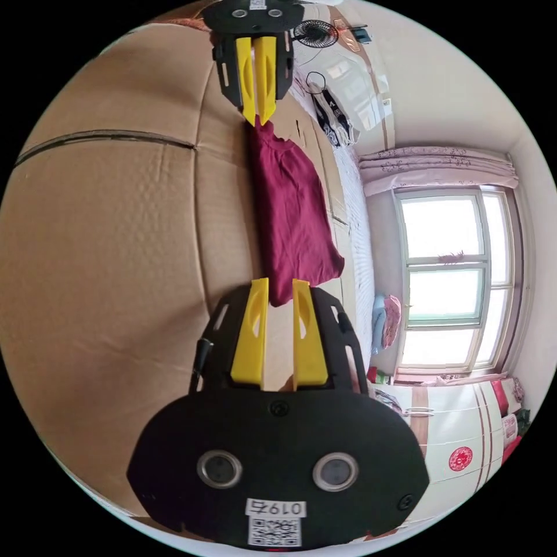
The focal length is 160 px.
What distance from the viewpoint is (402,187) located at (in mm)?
1628

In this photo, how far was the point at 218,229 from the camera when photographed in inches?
6.78

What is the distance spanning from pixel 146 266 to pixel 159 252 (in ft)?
0.055

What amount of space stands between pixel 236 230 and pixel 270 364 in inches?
7.70

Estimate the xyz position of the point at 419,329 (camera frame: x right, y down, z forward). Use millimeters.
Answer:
(2307, 756, 2061)

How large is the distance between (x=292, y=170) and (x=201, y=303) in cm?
30.1

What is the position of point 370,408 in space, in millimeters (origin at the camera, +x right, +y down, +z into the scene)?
(32, 44, 42)

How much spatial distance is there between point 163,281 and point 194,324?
0.051m

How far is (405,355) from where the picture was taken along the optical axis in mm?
2264

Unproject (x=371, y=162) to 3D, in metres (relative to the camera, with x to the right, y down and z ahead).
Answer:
(1.246, -1.640, 1.662)

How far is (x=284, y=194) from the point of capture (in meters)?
0.249

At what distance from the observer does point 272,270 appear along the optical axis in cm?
22.8

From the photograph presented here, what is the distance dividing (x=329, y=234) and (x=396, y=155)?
2.405 m

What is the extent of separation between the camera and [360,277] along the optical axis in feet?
3.756

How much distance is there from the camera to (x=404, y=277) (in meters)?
1.926

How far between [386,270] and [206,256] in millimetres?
2455

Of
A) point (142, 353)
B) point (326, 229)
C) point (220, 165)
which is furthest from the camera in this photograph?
point (326, 229)

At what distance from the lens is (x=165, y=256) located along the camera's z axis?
126mm

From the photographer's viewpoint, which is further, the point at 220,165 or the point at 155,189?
the point at 220,165

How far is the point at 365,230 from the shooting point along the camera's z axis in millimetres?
1603

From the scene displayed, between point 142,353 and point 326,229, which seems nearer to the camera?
point 142,353

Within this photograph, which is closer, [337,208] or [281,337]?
[281,337]

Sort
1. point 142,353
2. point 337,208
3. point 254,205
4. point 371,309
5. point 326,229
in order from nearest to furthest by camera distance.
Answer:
point 142,353 → point 254,205 → point 326,229 → point 337,208 → point 371,309
